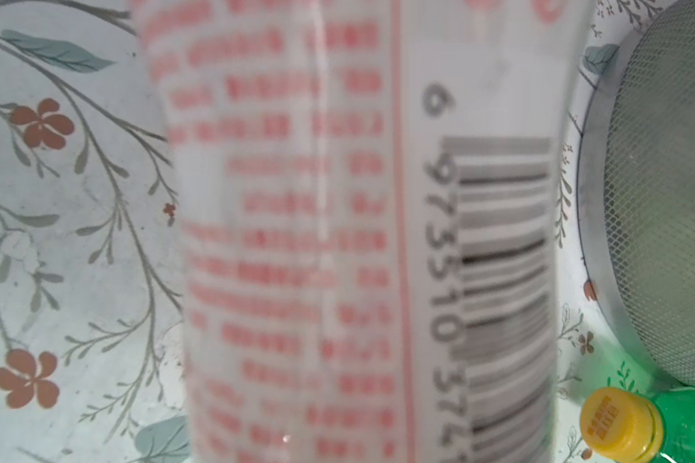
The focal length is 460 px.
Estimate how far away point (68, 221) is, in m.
0.150
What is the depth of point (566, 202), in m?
0.231
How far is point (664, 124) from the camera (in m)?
0.195
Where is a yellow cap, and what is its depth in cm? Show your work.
Location: (623, 431)
Edges: (608, 457), (635, 395)
Span in the image = sqrt((635 - 608)^2 + (457 - 395)^2) = 68 px
Physical span: about 2.8 cm
Depth = focal length * physical span / span in the image = 460 * 2.8 / 68 = 18.9 cm
